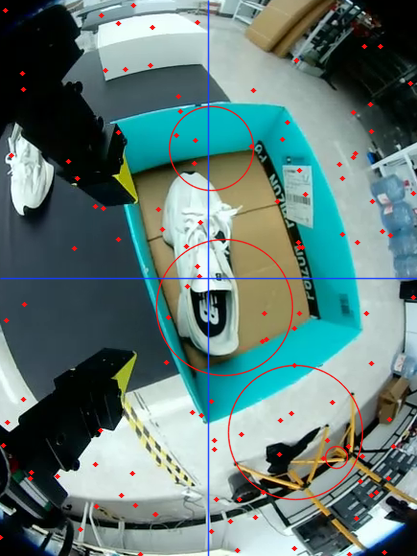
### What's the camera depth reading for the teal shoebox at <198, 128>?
Estimated at 0.262 metres.

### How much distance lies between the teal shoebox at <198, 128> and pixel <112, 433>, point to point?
Best guess: 1.659 metres.

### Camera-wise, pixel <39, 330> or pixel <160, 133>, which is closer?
Pixel <160, 133> is nearer the lens.

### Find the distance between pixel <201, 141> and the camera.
Estimated at 0.301 metres.

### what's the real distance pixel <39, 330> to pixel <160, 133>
Straight line: 0.422 metres.

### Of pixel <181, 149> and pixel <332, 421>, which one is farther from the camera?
Probably pixel <332, 421>.

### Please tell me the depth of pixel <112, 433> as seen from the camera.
Close to 0.995 metres.

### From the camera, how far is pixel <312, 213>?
0.301 metres or so.

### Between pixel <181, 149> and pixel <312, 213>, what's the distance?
approx 0.255 metres

